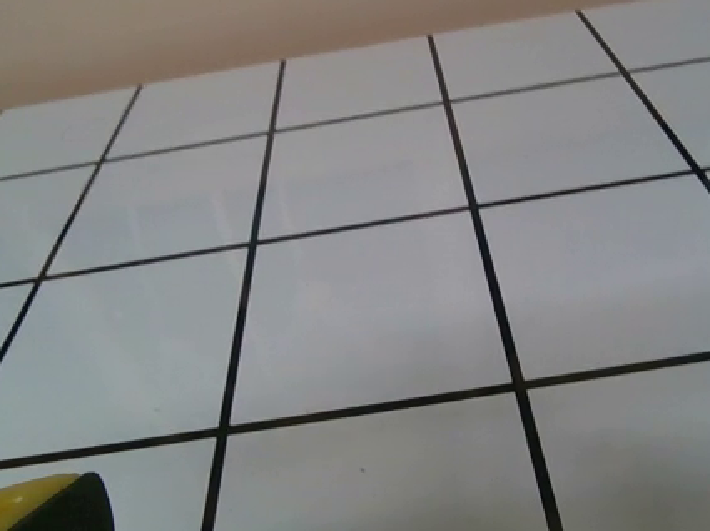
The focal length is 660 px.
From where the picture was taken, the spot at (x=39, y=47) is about 0.467 metres away.
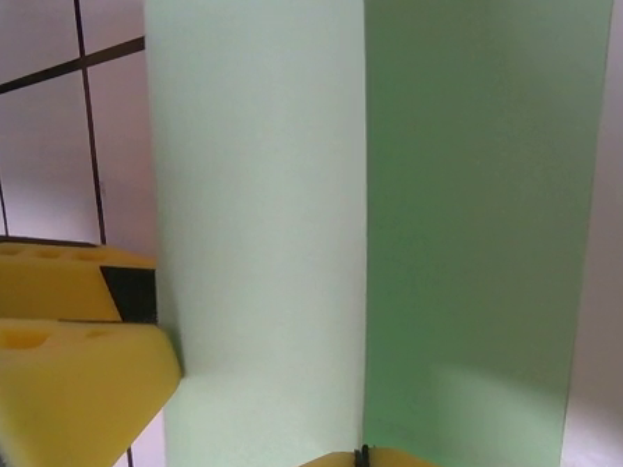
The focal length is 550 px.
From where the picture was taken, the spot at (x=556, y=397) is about 0.097 metres away.
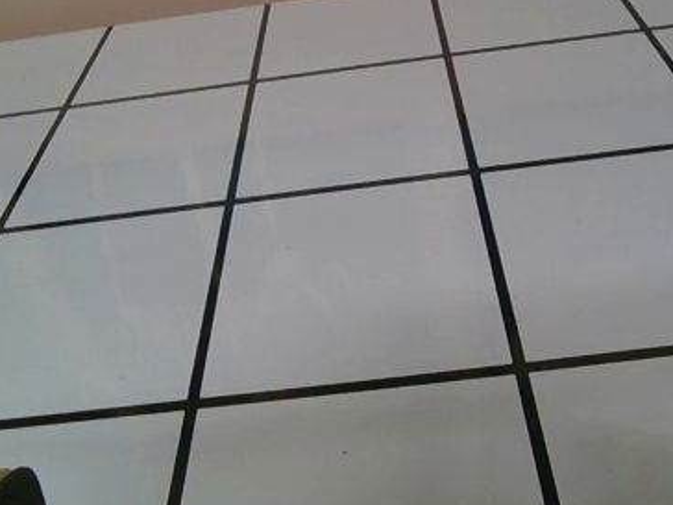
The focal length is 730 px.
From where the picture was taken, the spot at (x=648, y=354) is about 0.211 metres away.
